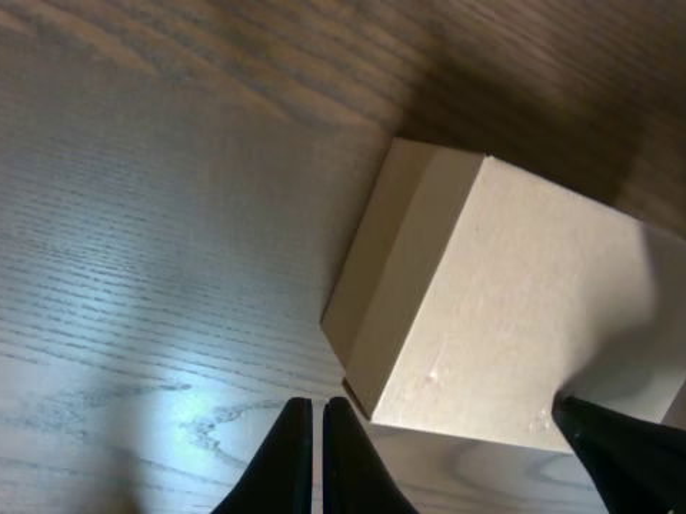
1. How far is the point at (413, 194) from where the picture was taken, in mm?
242
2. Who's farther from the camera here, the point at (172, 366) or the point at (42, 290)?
point at (172, 366)
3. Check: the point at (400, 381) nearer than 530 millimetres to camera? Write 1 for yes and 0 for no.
1
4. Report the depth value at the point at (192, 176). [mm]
260
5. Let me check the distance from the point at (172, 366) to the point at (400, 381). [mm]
155
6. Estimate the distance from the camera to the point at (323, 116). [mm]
273
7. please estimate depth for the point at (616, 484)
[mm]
233
